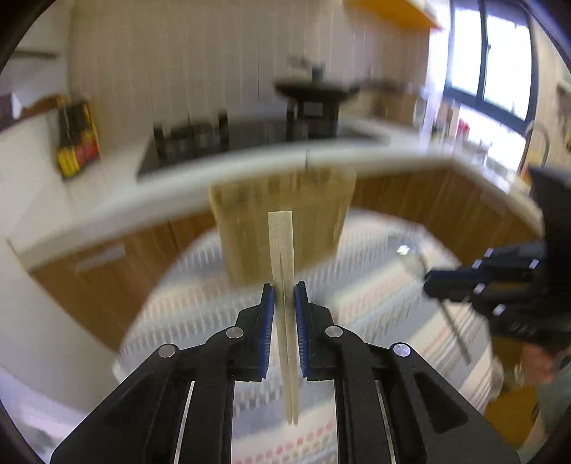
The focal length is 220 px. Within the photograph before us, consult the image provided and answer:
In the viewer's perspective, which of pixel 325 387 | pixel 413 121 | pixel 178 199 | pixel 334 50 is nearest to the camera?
pixel 325 387

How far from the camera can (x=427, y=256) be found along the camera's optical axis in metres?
0.385

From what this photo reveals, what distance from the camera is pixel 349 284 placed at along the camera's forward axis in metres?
0.338

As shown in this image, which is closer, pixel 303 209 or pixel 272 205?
pixel 272 205

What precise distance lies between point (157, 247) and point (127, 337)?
199 mm

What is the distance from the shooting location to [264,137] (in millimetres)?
552

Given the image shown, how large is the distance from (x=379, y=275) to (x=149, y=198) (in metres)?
0.412

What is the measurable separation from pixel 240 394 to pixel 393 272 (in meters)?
0.312

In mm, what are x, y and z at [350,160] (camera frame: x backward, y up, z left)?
(-470, 176, -151)

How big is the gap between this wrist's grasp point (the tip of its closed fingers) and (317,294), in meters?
0.207

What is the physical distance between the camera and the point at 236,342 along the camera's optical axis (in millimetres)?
74

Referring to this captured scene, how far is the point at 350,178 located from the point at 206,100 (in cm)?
75.7

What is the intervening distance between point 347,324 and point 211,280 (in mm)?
220

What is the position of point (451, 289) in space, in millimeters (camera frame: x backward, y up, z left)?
(-131, -41, -128)

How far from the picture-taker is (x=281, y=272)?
11.9cm

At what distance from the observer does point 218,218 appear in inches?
9.11

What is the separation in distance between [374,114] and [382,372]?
129.0 cm

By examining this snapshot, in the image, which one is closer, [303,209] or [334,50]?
[303,209]

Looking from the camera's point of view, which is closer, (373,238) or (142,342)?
(142,342)

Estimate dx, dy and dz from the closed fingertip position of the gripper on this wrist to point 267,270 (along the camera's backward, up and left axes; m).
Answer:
(-0.185, -0.014, 0.027)

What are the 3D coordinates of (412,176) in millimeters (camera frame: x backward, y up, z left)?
(-670, 215, -454)

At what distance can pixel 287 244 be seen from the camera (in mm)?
117

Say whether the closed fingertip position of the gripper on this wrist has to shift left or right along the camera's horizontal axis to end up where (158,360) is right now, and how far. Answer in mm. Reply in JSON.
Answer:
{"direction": "left", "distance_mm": 45}

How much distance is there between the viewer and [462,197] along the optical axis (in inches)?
28.74

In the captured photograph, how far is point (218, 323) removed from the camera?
282 millimetres

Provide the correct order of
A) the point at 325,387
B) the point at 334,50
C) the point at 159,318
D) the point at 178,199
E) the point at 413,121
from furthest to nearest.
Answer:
the point at 413,121 → the point at 334,50 → the point at 178,199 → the point at 159,318 → the point at 325,387

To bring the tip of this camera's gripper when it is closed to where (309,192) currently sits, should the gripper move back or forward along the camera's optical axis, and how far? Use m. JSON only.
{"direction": "forward", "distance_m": 0.128}
